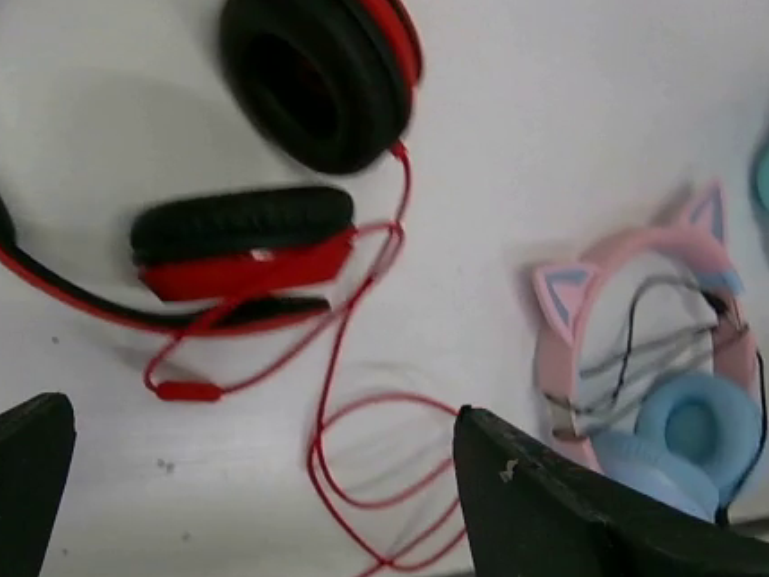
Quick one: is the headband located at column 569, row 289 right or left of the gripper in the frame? Right.
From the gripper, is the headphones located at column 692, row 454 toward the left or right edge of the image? Right.
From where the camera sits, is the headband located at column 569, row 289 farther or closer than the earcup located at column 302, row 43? Farther.
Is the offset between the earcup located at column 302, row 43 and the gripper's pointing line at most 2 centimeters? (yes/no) Yes.
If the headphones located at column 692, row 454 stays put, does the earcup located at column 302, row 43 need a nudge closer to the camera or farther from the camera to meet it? Farther.
